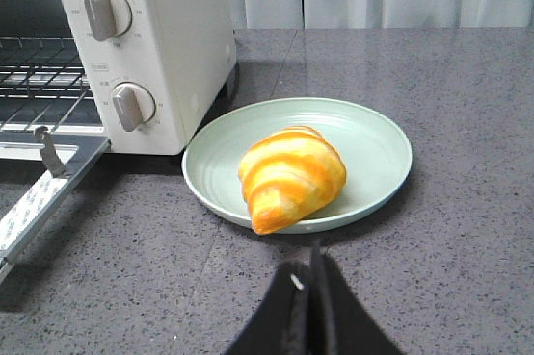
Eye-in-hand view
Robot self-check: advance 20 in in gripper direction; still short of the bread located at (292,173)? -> No.
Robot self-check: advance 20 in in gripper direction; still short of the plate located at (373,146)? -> No.
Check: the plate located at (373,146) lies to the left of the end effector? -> No.
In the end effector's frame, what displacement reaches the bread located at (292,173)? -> Left 0.3 in, then down 1.9 in, then forward 8.2 in.
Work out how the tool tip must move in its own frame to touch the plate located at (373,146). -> Right 2.5 in, then down 2.6 in, then forward 12.7 in.
